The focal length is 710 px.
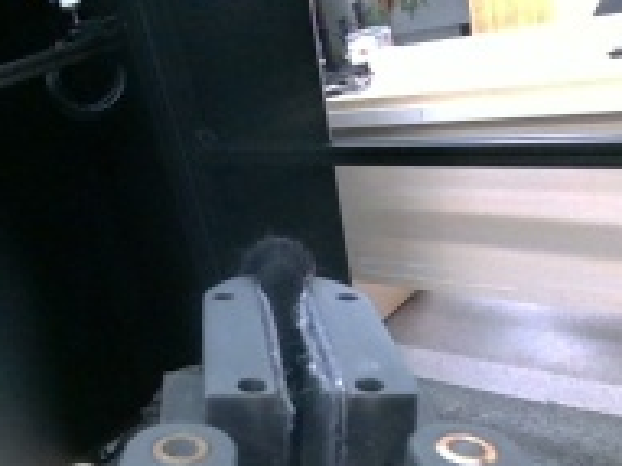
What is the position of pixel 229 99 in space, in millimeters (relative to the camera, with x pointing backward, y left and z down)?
(-1487, 174, -276)

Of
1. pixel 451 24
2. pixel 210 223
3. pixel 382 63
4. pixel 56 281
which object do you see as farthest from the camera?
pixel 451 24

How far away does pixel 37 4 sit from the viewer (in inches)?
57.01

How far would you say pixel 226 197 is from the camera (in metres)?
1.59

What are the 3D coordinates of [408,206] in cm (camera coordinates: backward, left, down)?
(-175.2, -22.6, -5.9)

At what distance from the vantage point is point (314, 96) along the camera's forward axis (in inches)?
53.90

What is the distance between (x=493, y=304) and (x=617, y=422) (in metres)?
0.61

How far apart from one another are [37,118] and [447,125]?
86.7cm

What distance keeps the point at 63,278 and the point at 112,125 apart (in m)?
0.37

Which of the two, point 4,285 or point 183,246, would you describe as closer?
point 4,285

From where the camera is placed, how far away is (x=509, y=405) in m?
1.70

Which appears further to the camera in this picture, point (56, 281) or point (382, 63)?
point (382, 63)

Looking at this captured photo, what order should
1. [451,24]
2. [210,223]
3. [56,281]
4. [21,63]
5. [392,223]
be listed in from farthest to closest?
[451,24] → [392,223] → [210,223] → [56,281] → [21,63]

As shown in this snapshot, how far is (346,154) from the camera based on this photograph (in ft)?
4.33

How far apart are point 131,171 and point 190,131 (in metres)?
0.19

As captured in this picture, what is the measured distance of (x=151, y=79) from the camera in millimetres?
1523

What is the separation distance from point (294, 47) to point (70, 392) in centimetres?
89.4

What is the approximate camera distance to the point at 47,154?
1475mm

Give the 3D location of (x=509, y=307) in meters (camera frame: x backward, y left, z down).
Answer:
(-2.099, -0.557, 0.218)

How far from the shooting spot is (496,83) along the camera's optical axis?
4.977 ft

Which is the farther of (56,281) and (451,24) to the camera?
(451,24)

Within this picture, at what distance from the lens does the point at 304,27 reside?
1321 millimetres

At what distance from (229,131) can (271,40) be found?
0.775 ft
